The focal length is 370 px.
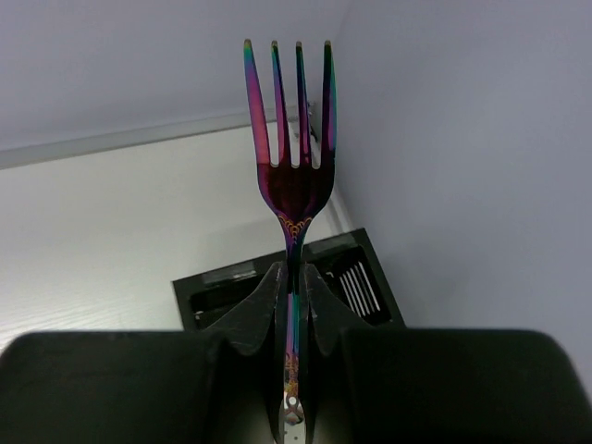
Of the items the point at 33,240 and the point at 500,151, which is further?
the point at 33,240

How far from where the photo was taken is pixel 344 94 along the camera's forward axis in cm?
49.4

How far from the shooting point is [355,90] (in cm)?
46.7

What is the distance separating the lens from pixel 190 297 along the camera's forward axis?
305mm

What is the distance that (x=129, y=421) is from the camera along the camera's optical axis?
0.094 ft

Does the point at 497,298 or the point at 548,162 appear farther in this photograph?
the point at 497,298

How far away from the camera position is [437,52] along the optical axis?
1.076 ft

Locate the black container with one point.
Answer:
(356, 277)

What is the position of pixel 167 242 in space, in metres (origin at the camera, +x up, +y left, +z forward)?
(-0.028, 0.154, 0.448)

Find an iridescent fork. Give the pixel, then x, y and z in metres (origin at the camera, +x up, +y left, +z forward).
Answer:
(291, 185), at (0.012, 0.000, 0.128)

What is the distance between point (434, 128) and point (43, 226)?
450 millimetres

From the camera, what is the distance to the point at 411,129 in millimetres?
390

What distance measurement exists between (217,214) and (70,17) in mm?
253

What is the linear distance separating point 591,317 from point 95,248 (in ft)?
1.572

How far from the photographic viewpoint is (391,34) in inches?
14.88

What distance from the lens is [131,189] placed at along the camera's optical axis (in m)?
0.464

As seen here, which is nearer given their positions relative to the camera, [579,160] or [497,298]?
[579,160]

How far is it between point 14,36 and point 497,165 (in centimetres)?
44.8

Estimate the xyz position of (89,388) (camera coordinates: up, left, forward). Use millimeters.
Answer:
(-14, 17, 31)
